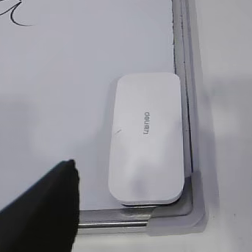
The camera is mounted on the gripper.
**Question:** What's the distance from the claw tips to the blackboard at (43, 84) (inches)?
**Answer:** 11.8 inches

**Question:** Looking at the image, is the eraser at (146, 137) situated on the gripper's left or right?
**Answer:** left

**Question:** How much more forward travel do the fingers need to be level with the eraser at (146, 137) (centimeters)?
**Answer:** 17.2 centimeters

